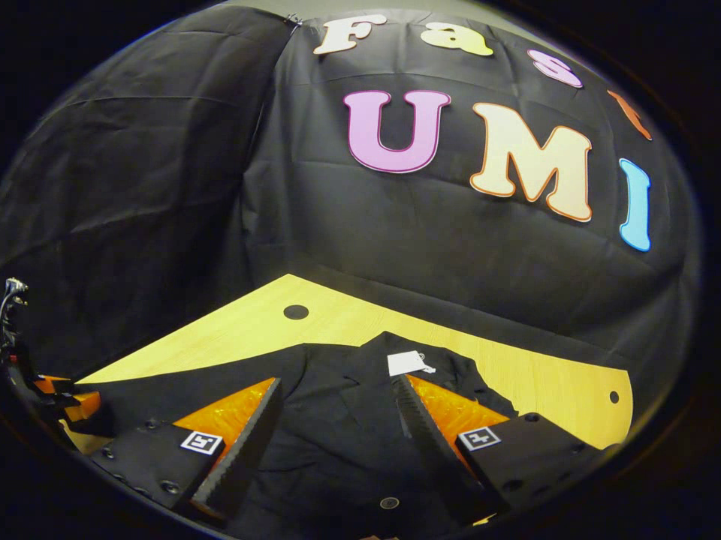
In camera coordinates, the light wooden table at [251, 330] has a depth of 16.7 inches.
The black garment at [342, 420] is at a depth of 10.3 inches.
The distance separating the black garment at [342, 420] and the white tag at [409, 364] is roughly 6.7 inches.
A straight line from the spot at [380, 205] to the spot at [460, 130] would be 13.2 inches long.
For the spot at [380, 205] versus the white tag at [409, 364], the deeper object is the spot at [380, 205].
